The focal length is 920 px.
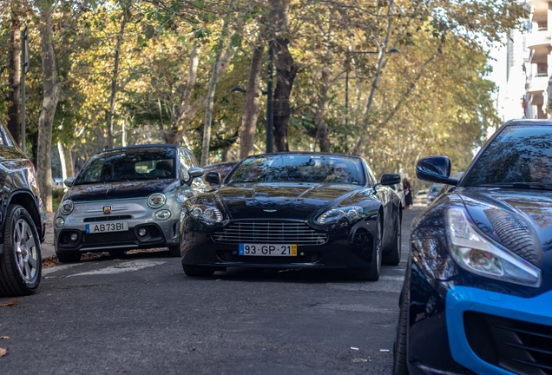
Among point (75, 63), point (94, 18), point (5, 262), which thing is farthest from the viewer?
point (75, 63)

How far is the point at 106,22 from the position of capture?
71.8 ft

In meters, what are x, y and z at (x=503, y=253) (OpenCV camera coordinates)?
(0.89, 0.26, 3.61)

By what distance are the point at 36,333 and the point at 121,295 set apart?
1.84 m

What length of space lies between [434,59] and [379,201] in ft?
111

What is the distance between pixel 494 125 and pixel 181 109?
28.3m

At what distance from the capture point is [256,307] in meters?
6.73

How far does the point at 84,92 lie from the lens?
124ft

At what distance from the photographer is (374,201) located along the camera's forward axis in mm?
8883

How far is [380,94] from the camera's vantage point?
1864 inches

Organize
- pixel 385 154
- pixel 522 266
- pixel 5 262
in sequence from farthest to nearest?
pixel 385 154 > pixel 5 262 > pixel 522 266

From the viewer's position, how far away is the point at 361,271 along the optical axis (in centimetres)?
861

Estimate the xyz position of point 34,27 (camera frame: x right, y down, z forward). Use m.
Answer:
(-5.55, -3.68, 21.14)

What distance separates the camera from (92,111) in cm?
4134

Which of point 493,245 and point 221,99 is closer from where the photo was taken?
point 493,245

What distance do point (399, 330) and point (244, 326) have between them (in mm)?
1926

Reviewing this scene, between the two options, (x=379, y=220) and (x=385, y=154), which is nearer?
(x=379, y=220)

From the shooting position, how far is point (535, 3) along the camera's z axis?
5653 cm

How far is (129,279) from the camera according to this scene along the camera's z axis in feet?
29.1

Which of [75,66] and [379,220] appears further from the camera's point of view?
[75,66]

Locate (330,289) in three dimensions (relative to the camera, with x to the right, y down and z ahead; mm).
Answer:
(470, 884, 7973)

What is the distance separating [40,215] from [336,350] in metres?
4.02

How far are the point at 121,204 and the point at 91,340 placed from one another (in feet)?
21.5
